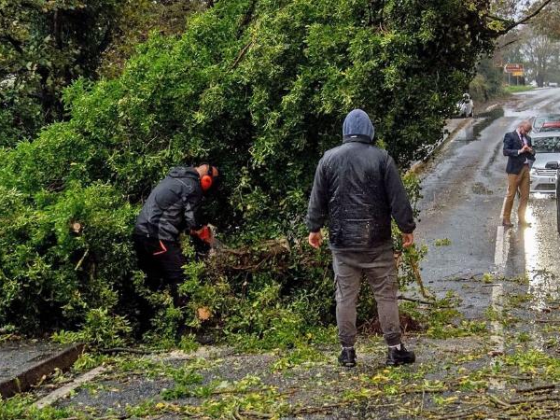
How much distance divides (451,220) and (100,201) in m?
10.9

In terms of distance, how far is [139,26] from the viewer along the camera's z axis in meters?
15.9

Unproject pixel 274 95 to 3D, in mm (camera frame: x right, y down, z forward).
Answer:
(-52, -1151, 8407)

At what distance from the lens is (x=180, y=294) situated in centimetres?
772

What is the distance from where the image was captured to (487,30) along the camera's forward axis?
856cm

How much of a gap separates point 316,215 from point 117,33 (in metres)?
10.2

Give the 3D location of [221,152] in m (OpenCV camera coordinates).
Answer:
(-0.61, -0.60, 8.66)

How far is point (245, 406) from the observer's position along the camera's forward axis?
17.8 feet

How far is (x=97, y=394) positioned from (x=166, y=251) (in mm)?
2046

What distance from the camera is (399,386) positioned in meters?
5.75

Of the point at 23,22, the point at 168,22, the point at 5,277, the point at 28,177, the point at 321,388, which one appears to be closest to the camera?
the point at 321,388

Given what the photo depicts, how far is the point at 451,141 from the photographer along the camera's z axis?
41643 millimetres

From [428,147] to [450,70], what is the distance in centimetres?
80

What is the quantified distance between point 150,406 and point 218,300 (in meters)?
2.16

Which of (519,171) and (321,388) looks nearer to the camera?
(321,388)

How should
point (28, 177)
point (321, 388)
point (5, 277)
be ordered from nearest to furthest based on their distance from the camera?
point (321, 388) < point (5, 277) < point (28, 177)

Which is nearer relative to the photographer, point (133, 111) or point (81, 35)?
point (133, 111)

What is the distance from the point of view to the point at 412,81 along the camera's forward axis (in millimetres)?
8039

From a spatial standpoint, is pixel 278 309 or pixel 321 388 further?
pixel 278 309

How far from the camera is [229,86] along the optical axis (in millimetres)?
8428

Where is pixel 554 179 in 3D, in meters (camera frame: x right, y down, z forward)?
(6.78, -0.75, 20.75)

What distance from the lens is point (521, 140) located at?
627 inches

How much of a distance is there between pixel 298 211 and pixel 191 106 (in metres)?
1.54
